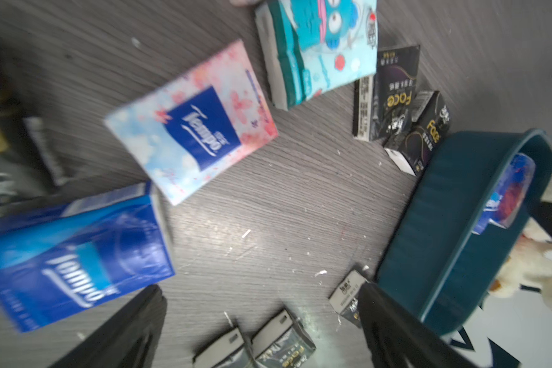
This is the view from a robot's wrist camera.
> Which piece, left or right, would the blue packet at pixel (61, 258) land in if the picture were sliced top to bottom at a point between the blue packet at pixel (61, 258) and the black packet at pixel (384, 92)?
left
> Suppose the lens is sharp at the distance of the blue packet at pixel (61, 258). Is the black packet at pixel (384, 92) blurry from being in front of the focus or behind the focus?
behind the focus
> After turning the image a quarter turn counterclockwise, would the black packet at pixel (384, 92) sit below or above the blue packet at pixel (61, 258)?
above
